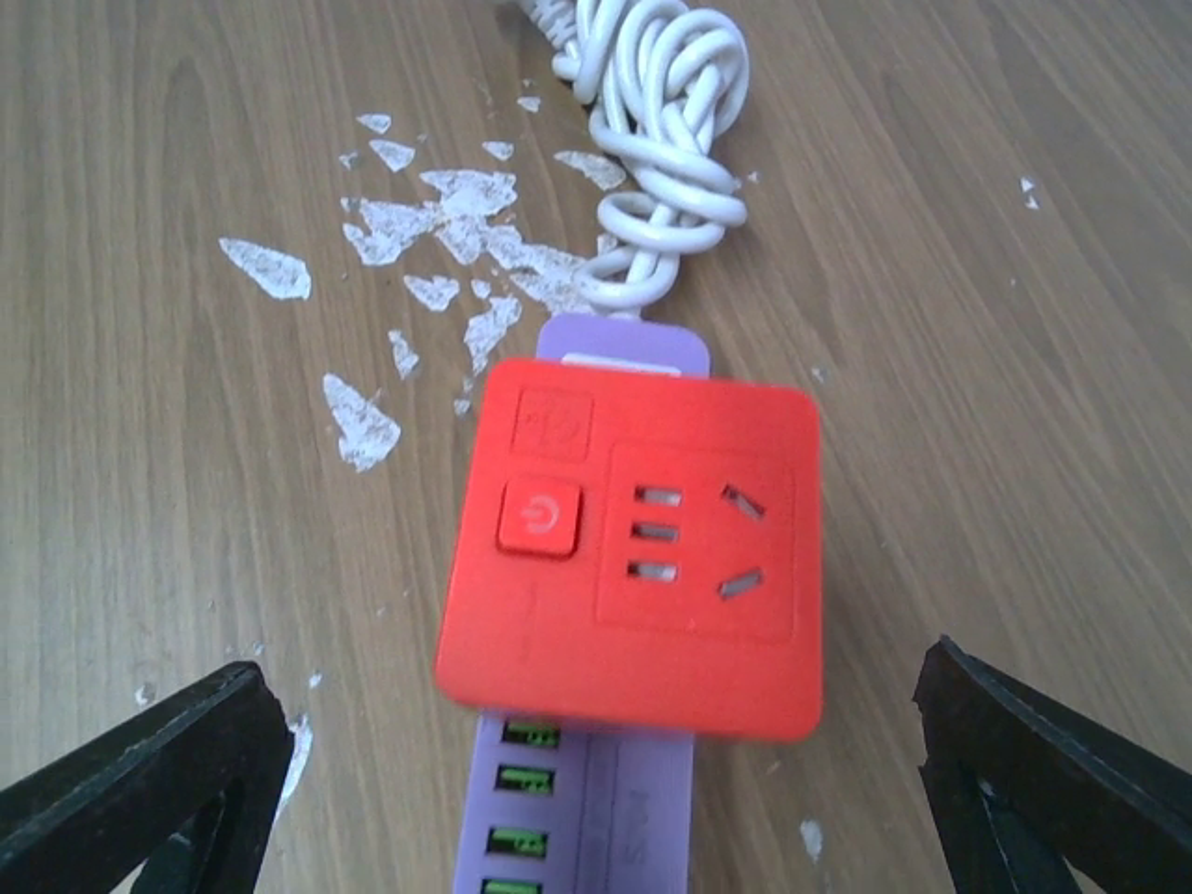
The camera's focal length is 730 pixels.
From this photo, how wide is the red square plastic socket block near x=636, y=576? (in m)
roughly 0.058 m
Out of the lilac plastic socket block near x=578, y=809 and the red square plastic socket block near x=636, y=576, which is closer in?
the red square plastic socket block
